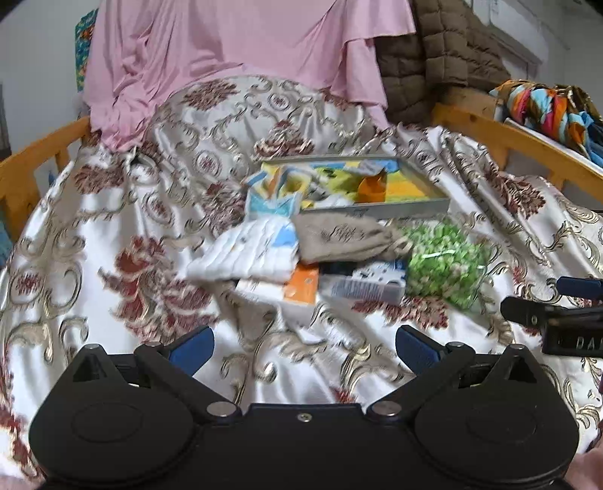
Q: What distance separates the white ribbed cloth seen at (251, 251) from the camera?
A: 27.6 centimetres.
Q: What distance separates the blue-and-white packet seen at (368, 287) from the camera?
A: 33.2 centimetres.
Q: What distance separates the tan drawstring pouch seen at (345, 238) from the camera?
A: 32.4 centimetres.
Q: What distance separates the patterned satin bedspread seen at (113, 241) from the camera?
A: 27.9 centimetres.
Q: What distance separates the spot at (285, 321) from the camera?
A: 22.6 centimetres.
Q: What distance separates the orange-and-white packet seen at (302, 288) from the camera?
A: 27.7 centimetres.
